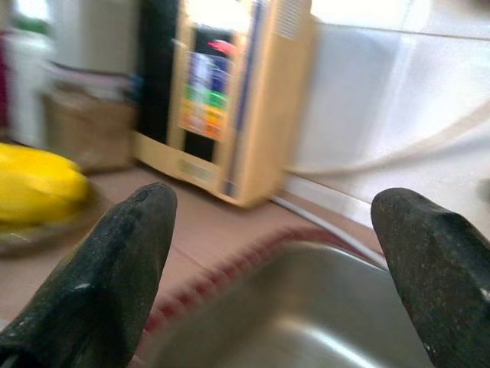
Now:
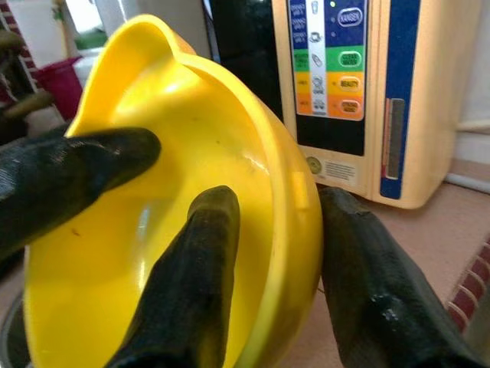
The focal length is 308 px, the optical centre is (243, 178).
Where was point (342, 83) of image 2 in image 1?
[211, 113]
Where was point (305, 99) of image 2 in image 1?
[186, 118]
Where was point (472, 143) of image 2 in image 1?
[297, 183]
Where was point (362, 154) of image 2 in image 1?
[215, 163]
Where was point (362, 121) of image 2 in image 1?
[219, 141]
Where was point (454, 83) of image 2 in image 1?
[275, 133]
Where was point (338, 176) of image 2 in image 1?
[198, 177]
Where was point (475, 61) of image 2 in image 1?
[303, 129]
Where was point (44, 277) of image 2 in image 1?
out of view
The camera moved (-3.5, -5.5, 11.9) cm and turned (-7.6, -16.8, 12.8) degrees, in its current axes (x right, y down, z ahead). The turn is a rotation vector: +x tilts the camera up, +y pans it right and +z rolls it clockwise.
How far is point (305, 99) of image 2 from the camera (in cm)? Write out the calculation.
In image 1: (186, 118)
Lens distortion: small
With the camera's turn undone = (186, 118) rotated by (7.6, 16.8, -12.8) degrees = (259, 80)
Shift in x = 259 − 305 = -46 px
Pixels from centre = 259 − 243 = 16 px
Depth = (focal length × move right − pixels from centre × move ahead) / shift = (308 × (-3.5) − 16 × 11.9) / (-46) = (-1078 − 190.4) / (-46) = -1268.4 / (-46) = 27.6 cm
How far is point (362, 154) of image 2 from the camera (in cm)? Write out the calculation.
In image 1: (215, 163)
Lens distortion: small
With the camera's turn undone = (215, 163) rotated by (7.6, 16.8, -12.8) degrees = (298, 118)
Shift in x = 298 − 362 = -64 px
Pixels from centre = 298 − 243 = 55 px
Depth = (focal length × move right − pixels from centre × move ahead) / shift = (308 × (-3.5) − 55 × 11.9) / (-64) = (-1078 − 654.5) / (-64) = -1732.5 / (-64) = 27.1 cm
